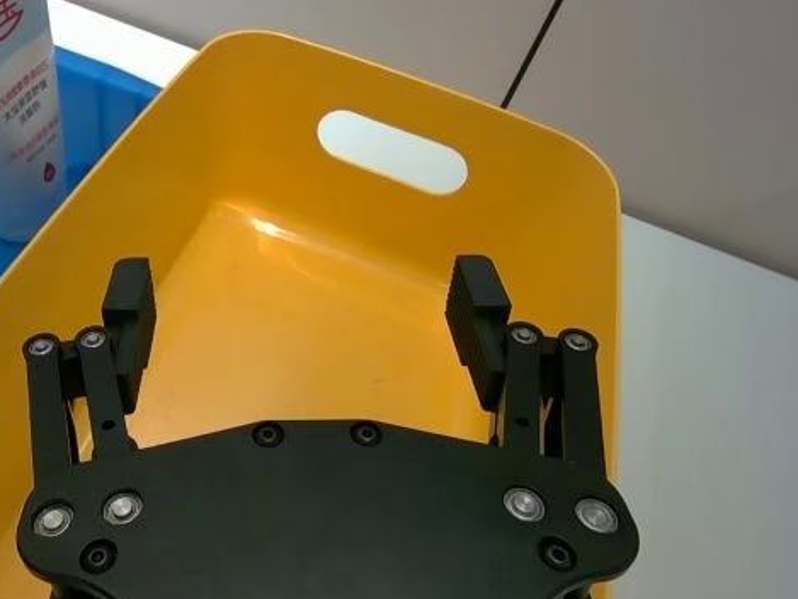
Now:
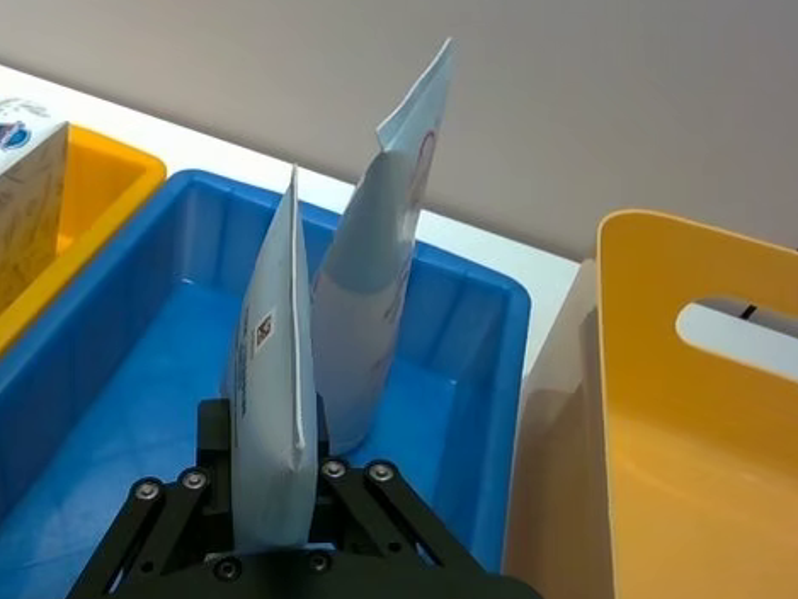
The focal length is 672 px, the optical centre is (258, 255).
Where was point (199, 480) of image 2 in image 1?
on the gripper
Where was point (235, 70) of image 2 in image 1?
hidden
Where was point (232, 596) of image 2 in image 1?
on the gripper
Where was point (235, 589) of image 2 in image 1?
on the gripper
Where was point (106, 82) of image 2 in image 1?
out of view
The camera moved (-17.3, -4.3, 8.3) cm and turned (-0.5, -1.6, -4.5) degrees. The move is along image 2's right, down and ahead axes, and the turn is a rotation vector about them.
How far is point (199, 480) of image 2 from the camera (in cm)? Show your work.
Same point in image 1: it moves with the camera, so can't triangulate
Estimated depth ≈ 14.1 cm
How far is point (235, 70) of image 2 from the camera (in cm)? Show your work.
Same point in image 1: hidden, so can't triangulate
Estimated depth ≈ 49.1 cm
